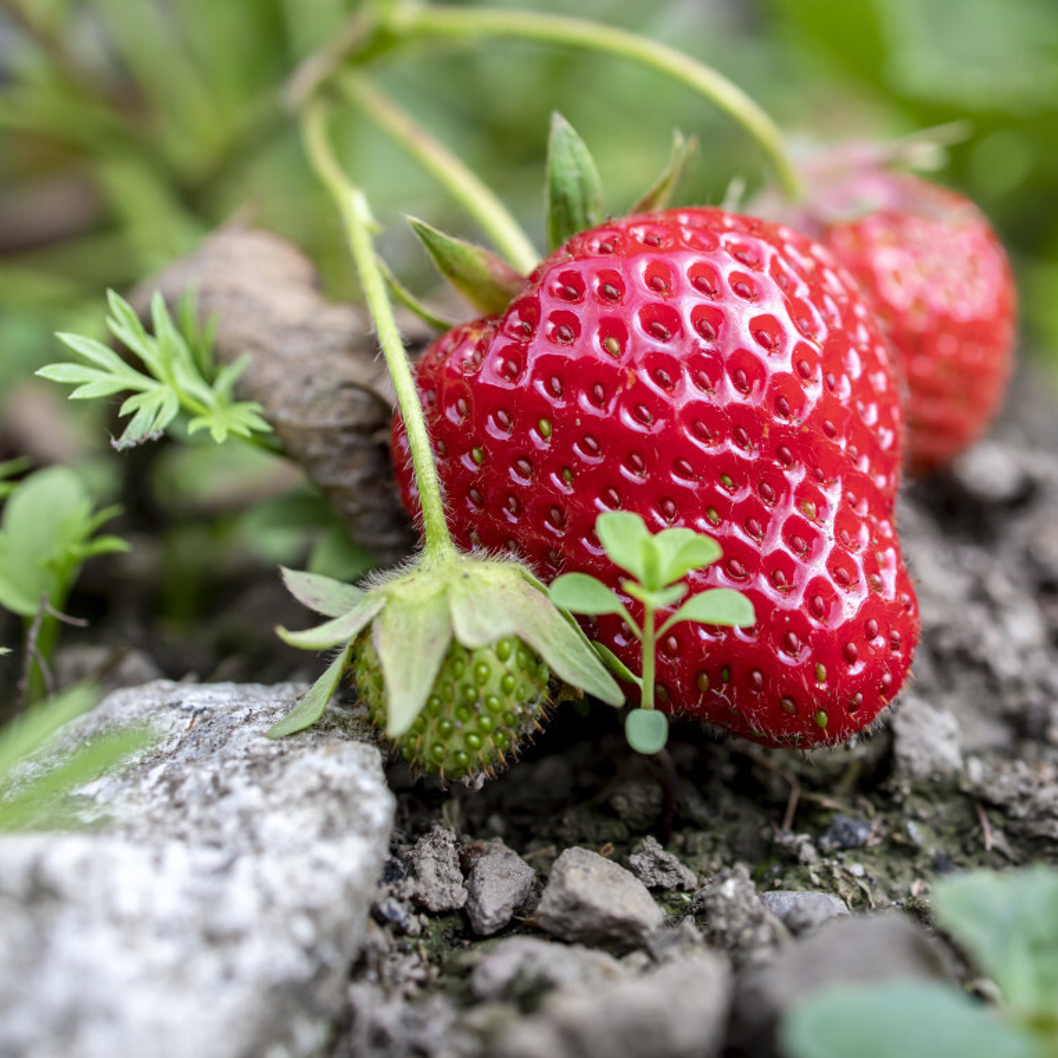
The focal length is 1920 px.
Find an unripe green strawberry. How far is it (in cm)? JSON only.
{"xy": [467, 707], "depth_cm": 11.4}
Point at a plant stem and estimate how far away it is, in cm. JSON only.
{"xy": [382, 322], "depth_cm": 12.8}
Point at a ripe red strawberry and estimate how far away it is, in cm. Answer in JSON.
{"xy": [702, 449], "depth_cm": 12.3}
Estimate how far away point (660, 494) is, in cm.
12.3
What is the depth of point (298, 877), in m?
0.11
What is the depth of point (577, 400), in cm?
12.3
